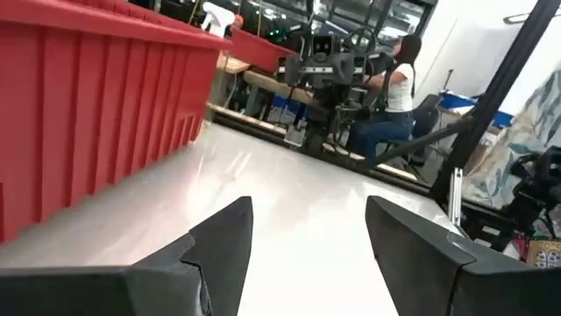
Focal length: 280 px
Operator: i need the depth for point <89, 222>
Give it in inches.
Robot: 13
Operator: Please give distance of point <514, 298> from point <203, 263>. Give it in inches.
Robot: 2
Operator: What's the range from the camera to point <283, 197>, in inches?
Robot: 21
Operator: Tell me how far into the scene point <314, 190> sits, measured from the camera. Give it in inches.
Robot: 23
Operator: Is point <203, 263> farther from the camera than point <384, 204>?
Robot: no
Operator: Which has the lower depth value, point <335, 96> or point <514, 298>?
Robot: point <514, 298>
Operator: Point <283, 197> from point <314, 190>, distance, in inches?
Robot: 4
